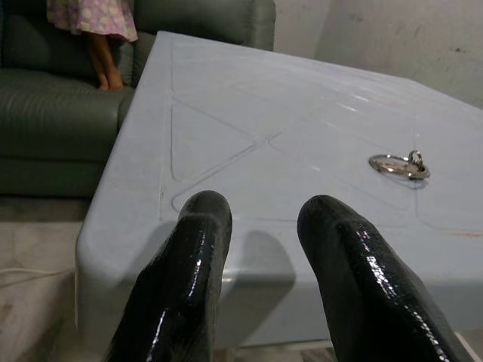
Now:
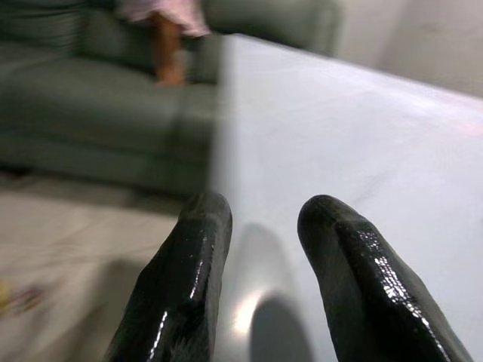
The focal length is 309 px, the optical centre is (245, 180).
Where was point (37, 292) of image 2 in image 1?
out of view
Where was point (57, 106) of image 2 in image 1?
out of view
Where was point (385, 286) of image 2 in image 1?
on the gripper
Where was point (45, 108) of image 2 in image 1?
out of view
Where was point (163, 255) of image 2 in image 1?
on the gripper
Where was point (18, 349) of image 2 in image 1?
out of view
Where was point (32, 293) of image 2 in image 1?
out of view
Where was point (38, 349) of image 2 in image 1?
out of view
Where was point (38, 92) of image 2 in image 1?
out of view
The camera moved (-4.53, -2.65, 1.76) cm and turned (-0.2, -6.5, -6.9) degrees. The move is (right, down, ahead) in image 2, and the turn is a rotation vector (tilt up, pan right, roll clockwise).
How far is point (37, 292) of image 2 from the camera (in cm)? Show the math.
In image 1: out of view, so can't triangulate
Depth by eye ≈ 84.6 cm
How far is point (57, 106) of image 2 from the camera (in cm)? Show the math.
In image 1: out of view, so can't triangulate
Depth by eye ≈ 94.6 cm
